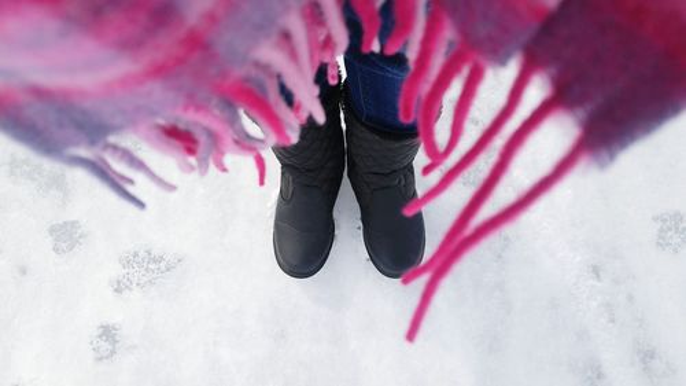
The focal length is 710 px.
true length of the black boot at pixel (309, 193) = 280 mm
the black boot at pixel (309, 193) observed depth = 1029 mm
